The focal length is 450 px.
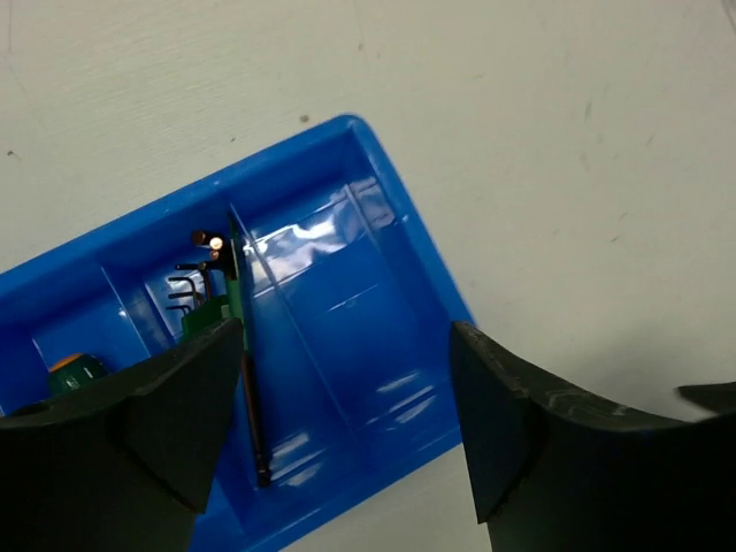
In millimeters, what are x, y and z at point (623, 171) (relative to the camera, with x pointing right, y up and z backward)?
(223, 91, -377)

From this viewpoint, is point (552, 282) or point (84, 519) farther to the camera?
point (552, 282)

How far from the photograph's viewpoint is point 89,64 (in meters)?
0.325

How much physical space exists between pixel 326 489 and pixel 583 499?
0.251 metres

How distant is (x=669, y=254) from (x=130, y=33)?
463 millimetres

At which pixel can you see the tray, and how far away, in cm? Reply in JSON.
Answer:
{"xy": [391, 197], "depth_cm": 26.4}

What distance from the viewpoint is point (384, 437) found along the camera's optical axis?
1.057 ft

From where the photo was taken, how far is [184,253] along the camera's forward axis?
0.315m

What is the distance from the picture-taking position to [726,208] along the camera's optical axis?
1.272ft

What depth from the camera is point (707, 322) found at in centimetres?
37.9

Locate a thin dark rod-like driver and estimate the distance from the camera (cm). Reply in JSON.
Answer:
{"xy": [251, 403], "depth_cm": 30.9}

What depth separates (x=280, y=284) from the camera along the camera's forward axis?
1.087 ft

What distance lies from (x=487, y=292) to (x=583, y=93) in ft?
0.622

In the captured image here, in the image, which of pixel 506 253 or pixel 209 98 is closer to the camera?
pixel 209 98

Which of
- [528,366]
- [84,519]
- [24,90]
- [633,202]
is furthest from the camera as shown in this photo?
[633,202]

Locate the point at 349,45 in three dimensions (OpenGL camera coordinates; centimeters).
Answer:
(-0.8, 18.4, -35.2)

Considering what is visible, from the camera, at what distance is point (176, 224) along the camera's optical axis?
270 millimetres

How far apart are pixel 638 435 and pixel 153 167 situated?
1.139ft

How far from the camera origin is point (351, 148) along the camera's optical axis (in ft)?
0.943
